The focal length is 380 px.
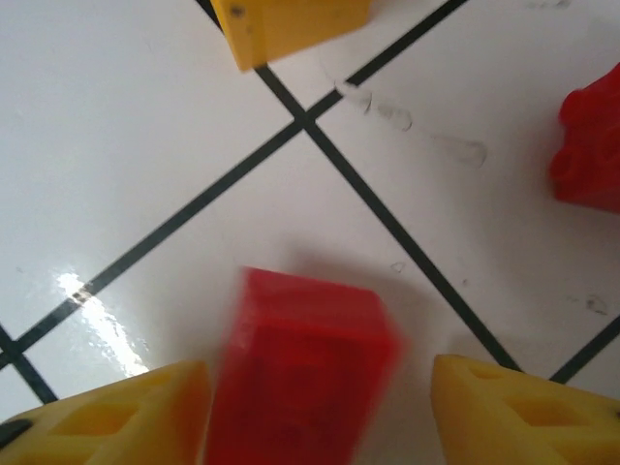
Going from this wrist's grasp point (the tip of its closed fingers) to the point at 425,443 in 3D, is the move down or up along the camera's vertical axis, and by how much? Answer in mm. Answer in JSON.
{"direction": "down", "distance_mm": 21}

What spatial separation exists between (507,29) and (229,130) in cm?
8.6

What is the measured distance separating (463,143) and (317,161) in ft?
0.137

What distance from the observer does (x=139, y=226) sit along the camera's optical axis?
0.341ft

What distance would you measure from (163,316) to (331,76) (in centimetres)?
8.1

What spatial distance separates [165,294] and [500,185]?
98mm

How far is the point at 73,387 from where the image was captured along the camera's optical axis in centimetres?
10.0

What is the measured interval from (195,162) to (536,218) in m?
0.097

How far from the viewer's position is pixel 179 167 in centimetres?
10.6

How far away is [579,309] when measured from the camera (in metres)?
0.105

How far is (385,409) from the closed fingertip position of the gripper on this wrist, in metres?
0.023

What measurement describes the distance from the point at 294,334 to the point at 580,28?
0.121 m

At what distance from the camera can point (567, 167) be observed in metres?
0.101

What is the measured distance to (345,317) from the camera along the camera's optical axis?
8.5 cm

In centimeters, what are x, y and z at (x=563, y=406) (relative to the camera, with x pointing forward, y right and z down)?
(6.7, 4.5, 3.0)

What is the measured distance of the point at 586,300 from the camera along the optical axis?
10.5 cm

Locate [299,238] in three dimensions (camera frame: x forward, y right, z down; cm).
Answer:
(10.5, -0.3, 0.1)

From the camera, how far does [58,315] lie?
0.333ft

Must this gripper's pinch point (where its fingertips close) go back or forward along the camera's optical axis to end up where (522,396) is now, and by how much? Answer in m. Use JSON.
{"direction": "back", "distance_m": 0.023}

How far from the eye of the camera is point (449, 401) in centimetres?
8.1

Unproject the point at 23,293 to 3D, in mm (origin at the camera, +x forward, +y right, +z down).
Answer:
(102, -77, 15)

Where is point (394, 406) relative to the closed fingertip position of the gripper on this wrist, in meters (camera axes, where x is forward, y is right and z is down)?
(0.009, 0.021, 0.011)
